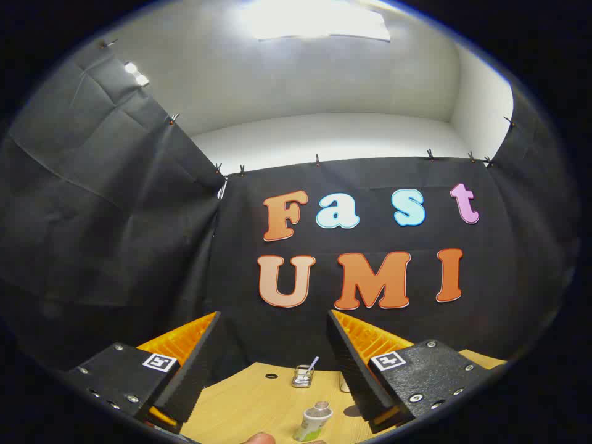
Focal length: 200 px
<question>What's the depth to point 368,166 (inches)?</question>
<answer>45.3 inches</answer>
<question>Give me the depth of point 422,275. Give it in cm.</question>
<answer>76.2 centimetres</answer>
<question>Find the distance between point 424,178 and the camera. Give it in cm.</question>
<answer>101.7 centimetres</answer>
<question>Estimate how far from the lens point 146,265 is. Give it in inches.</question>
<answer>25.0 inches</answer>
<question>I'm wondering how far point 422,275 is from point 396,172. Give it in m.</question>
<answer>0.687 metres</answer>
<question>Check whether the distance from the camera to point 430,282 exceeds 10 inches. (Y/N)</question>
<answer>Y</answer>
